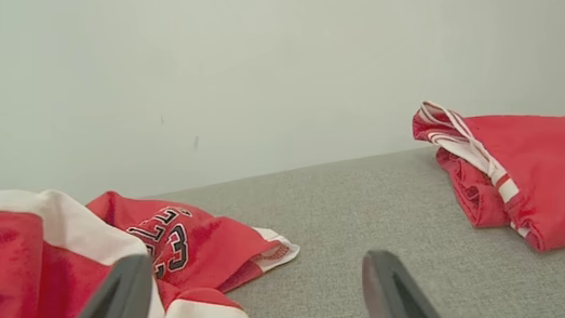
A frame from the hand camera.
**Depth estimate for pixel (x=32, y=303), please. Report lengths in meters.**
0.233 meters

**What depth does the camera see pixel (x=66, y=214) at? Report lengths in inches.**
11.2 inches

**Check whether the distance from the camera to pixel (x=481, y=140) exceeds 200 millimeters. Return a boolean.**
true

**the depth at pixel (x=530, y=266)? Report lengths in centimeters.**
28.2 centimeters

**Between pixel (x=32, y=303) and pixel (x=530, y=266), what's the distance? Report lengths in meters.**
0.255 meters

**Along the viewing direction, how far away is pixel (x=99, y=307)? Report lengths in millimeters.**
91 millimeters

